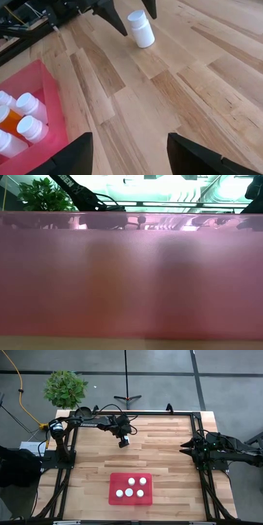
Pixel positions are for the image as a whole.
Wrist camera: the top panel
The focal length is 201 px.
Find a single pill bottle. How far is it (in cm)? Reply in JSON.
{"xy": [140, 28], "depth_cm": 40.4}
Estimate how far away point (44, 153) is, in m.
0.341
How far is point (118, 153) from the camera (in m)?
0.319
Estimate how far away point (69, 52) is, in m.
0.575
